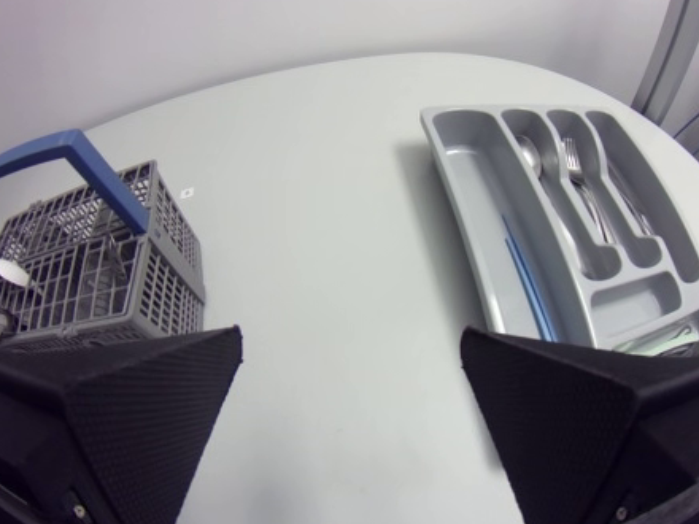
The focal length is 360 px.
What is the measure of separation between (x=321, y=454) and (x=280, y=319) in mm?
123

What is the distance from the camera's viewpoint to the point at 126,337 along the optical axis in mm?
219

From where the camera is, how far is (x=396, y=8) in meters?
0.51

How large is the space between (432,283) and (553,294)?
11.4 centimetres

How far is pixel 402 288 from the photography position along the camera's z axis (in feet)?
1.06

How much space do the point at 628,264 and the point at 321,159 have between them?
35.5 cm

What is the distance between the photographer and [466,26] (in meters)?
0.55

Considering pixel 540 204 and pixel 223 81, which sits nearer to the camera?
pixel 540 204

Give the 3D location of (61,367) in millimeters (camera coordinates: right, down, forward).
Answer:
(-47, 18, 44)

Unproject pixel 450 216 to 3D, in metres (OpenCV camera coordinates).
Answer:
(0.104, -0.046, 0.362)

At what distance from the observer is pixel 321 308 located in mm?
318

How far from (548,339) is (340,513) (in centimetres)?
22.4

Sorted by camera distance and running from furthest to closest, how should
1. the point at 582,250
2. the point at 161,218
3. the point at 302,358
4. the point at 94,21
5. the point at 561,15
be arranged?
the point at 561,15 → the point at 94,21 → the point at 582,250 → the point at 302,358 → the point at 161,218

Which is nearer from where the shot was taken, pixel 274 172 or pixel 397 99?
pixel 274 172

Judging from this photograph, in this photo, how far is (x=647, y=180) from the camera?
1.065 ft

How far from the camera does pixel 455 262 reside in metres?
0.33

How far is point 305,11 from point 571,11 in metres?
0.54

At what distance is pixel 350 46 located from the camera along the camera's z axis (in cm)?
55.8

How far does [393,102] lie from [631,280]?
0.39 metres

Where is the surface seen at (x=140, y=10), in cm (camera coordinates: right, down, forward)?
(-34.2, -40.0, 40.4)

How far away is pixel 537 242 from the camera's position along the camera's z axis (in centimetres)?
31.4

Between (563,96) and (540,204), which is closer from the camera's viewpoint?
(540,204)

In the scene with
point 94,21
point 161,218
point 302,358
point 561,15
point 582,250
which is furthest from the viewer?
point 561,15
